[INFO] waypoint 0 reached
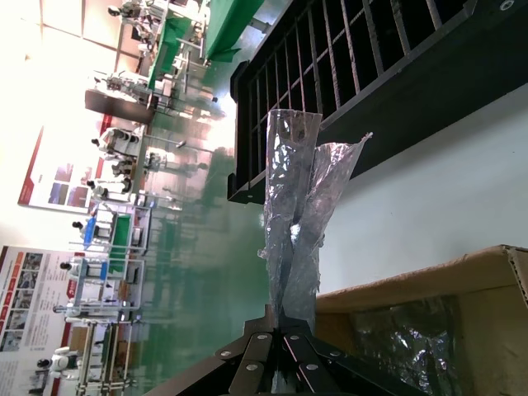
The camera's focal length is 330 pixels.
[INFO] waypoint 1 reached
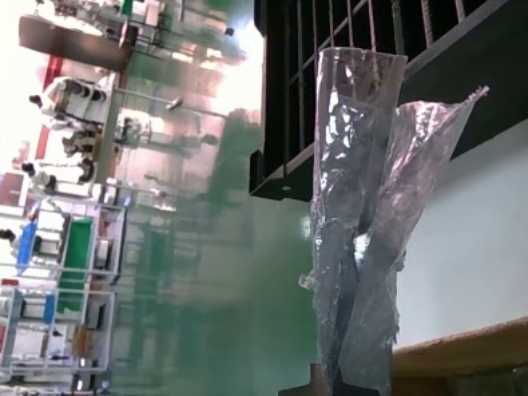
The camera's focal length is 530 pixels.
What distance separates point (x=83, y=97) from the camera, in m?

approximately 4.66 m

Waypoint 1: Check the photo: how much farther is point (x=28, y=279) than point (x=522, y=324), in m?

approximately 6.18 m

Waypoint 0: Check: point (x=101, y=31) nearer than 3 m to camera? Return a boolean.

false

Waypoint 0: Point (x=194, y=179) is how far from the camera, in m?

approximately 4.57 m

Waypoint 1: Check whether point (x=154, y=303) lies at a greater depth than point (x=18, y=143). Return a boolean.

false

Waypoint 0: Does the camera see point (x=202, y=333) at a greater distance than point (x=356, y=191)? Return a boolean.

true

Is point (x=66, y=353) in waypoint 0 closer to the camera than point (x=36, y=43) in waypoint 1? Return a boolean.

true

